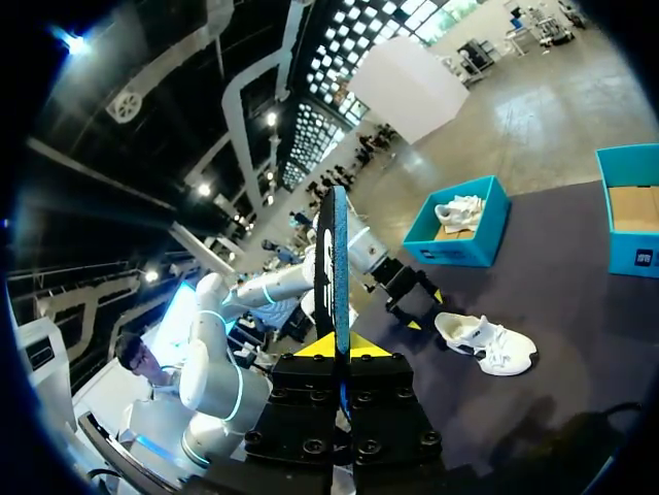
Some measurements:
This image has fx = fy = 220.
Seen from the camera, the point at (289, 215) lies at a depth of 22.8 ft.
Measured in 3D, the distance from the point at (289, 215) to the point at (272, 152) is 8.5 ft.
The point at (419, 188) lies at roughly 11.5 ft from the camera.
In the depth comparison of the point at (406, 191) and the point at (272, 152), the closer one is the point at (406, 191).
